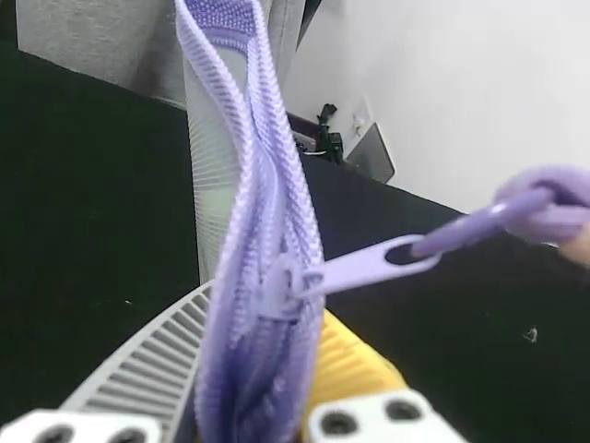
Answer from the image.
**How far is point (459, 23) away from the zipper slider located at (277, 287) (centimetres)?**
109.9 centimetres

**Say the depth of the zipper slider located at (277, 287). I need it in centimetres.**
9.3 centimetres

**Looking from the camera, how much further away is point (426, 185) than point (369, 408) (centimetres)?**
98.2 centimetres

